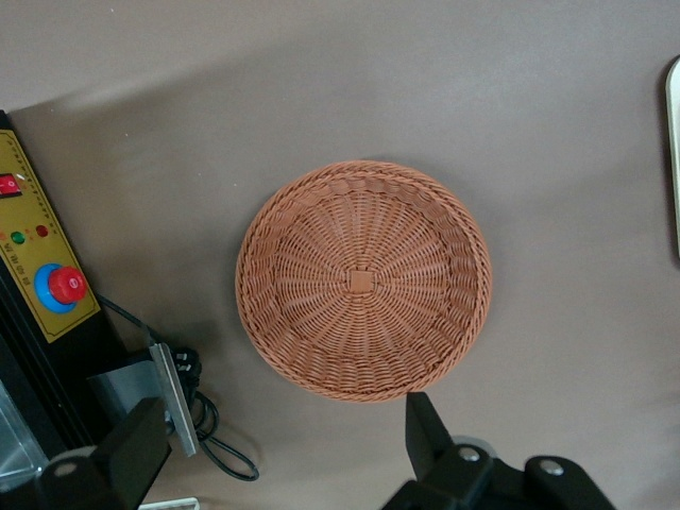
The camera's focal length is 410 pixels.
Looking at this photo, what's the depth of the spot at pixel (315,220)? (Unit: inches) Reply in plain English.
Seen from the camera, the spot at pixel (315,220) lies at a depth of 19.4 inches.
What's the spatial distance between the spot at pixel (315,220) and the spot at pixel (18,117)? (Unit: inches) Reply in plain English.
The vector from the spot at pixel (315,220) to the spot at pixel (18,117) has a length of 14.4 inches.
Compared with the spot at pixel (158,44), is the spot at pixel (508,345) farther from the camera?
yes
